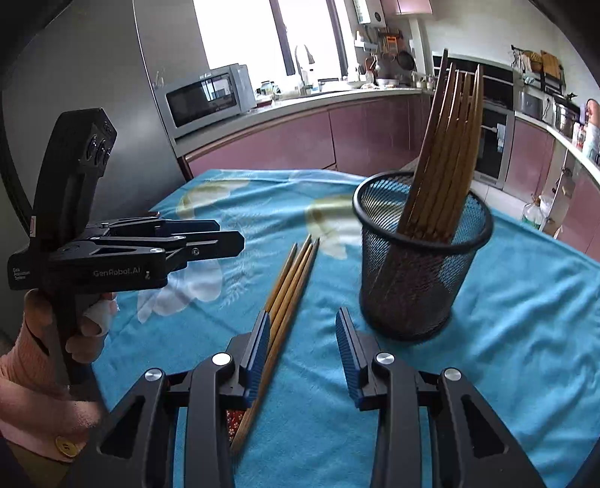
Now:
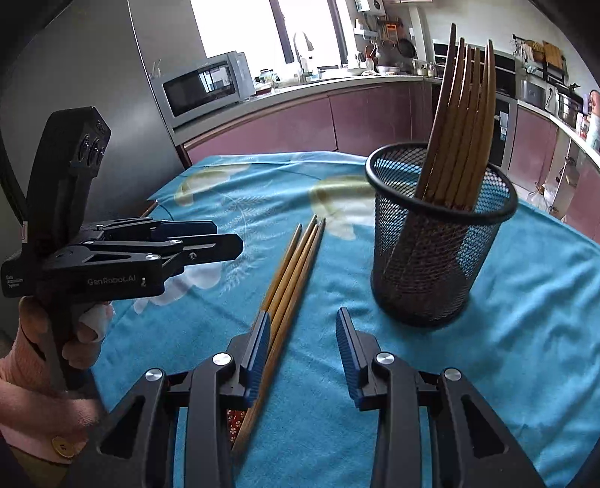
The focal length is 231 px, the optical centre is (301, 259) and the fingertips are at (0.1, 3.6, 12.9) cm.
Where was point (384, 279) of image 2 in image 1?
[370, 298]
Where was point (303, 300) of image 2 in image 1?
[296, 315]
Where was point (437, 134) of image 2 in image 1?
[423, 163]
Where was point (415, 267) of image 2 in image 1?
[399, 288]
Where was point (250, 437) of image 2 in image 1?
[247, 437]
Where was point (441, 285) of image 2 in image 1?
[422, 304]
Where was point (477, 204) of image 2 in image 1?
[456, 230]
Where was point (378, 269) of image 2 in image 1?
[365, 289]
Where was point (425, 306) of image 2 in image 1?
[407, 324]
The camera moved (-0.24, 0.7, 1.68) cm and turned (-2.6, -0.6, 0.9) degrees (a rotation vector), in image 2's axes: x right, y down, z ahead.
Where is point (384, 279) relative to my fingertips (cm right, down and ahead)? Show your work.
In image 1: (370, 298)
Lens distortion: too large to triangulate
Depth by eye: about 14.5 cm
Right of the camera: about 5.5 cm
Down from the camera: about 1.3 cm
Offset = (right, down, depth) - fingertips = (5.5, 1.3, 14.5) - (0.1, 3.6, 12.9) = (5.4, -2.3, 1.6) cm
Between the fingers? no
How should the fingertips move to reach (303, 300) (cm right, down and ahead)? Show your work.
In image 1: (296, 315)
Lens distortion: small
With the camera's turn undone = (296, 315) rotated by (2.6, 0.6, -0.9) degrees = (299, 304)
Parallax in x = 299 - 303 = -4 px, too small to triangulate
Depth by eye: about 18.0 cm
Right of the camera = (x - centre x) * depth / focal length = (303 - 301) * 18.0 / 231 = 0.2 cm
Down from the camera = (y - centre y) * depth / focal length = (300 - 259) * 18.0 / 231 = 3.2 cm
Offset = (right, down, depth) - fingertips = (0.2, 3.2, 18.0) - (0.1, 3.6, 12.9) = (0.1, -0.4, 5.1) cm
Between the fingers? no
